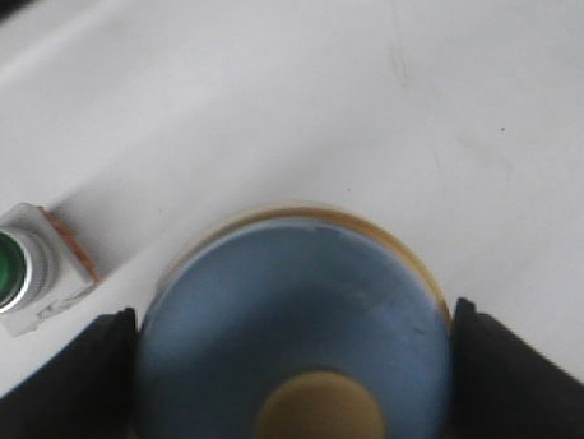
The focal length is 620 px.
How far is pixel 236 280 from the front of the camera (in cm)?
9.7

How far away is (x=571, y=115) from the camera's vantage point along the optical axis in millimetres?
298

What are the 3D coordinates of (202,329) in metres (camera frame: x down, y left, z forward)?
(0.017, 0.014, 0.096)

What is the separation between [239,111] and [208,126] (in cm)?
1.5

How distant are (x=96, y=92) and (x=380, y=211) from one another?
134 mm

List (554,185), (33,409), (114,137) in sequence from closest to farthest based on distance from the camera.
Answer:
(33,409), (114,137), (554,185)

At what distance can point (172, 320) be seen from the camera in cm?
9.9

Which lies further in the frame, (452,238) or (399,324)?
(452,238)

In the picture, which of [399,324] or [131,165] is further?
[131,165]

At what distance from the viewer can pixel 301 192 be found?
0.276 meters

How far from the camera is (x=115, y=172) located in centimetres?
26.7

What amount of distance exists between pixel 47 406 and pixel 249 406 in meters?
0.028

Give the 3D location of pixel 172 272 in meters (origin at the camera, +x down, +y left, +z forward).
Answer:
(0.009, 0.020, 0.106)

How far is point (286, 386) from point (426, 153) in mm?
212

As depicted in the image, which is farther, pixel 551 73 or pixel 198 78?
pixel 551 73

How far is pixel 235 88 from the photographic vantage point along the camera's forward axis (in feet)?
0.909

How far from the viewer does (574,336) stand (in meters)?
0.286

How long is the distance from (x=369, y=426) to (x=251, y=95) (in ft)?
0.680

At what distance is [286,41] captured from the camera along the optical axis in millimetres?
282

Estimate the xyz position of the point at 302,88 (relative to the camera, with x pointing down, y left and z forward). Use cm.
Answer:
(-5.9, -0.5, 28.1)

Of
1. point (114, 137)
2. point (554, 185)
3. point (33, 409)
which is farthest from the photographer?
point (554, 185)

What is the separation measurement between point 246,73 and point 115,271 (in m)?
0.103

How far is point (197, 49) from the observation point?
277mm
